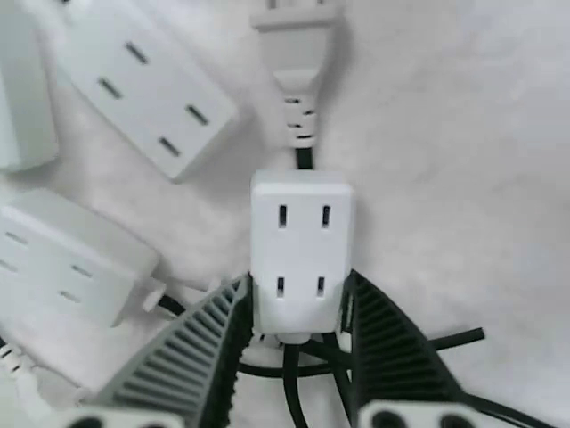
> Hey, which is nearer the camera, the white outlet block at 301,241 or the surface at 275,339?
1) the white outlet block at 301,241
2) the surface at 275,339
1)
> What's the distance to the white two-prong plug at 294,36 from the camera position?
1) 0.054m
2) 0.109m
2)
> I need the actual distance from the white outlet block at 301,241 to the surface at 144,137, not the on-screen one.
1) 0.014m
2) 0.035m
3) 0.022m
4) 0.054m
4)
